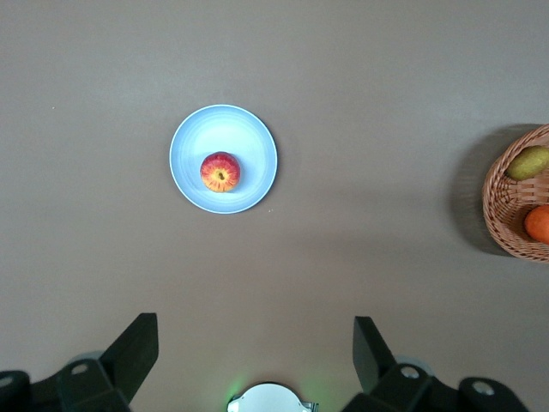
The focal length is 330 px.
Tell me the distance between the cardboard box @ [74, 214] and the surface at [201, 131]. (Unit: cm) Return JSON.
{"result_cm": null}
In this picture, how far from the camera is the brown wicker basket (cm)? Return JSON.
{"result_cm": 59.4}
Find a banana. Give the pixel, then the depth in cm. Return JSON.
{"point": null, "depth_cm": null}
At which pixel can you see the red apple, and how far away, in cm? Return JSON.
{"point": [220, 172], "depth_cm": 57.7}
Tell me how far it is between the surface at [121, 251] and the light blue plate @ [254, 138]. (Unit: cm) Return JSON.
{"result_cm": 36.0}
